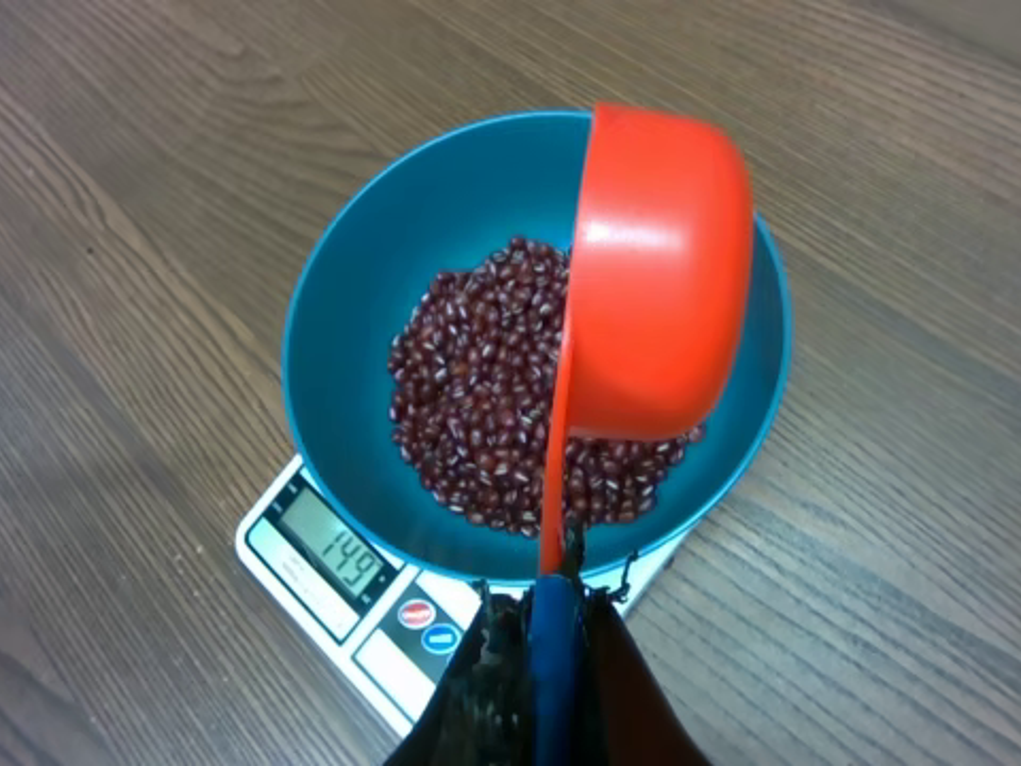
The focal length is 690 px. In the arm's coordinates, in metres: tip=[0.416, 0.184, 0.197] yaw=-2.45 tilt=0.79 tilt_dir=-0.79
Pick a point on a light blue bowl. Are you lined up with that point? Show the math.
Light blue bowl: pixel (481, 188)
Going straight down, the gripper lands at: (615, 638)
Error right in the picture ~ -0.048 m
Error up in the picture ~ 0.168 m
Picture right, in the arm's axes = (cos(yaw), sin(yaw)) = (cos(-2.45), sin(-2.45)) = (-0.770, -0.638)
Picture up, in the arm's axes = (-sin(yaw), cos(yaw)) = (0.638, -0.770)
Move = error right * picture right + error up * picture up = -0.048 * (-0.770, -0.638) + 0.168 * (0.638, -0.770) = (0.144, -0.099) m
New position = tip + move = (0.416, 0.184) + (0.144, -0.099) = (0.560, 0.085) m
Length of the move = sqrt(0.144**2 + (-0.099)**2) = 0.175 m
Lined up (within 0.02 m)? 0.175 >= 0.02, so no
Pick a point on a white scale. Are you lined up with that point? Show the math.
White scale: pixel (383, 613)
Going straight down, the gripper lands at: (615, 638)
Error right in the picture ~ -0.094 m
Error up in the picture ~ 0.009 m
Picture right, in the arm's axes = (cos(yaw), sin(yaw)) = (cos(-2.45), sin(-2.45)) = (-0.770, -0.638)
Picture up, in the arm's axes = (-sin(yaw), cos(yaw)) = (0.638, -0.770)
Move = error right * picture right + error up * picture up = -0.094 * (-0.770, -0.638) + 0.009 * (0.638, -0.770) = (0.078, 0.053) m
New position = tip + move = (0.416, 0.184) + (0.078, 0.053) = (0.494, 0.237) m
Length of the move = sqrt(0.078**2 + 0.053**2) = 0.094 m
Lined up (within 0.02 m)? 0.094 >= 0.02, so no
